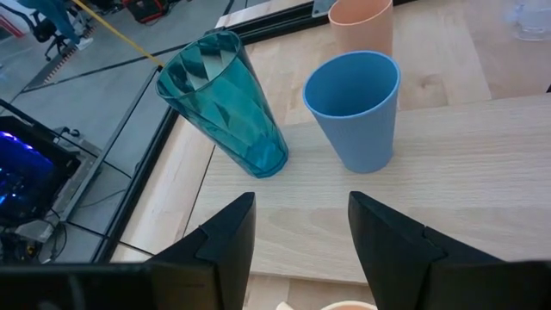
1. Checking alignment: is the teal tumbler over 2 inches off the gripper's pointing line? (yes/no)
Yes
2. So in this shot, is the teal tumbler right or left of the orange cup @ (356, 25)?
Left
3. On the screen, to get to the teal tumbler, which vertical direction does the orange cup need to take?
Down
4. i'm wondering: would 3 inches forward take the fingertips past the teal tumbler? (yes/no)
No
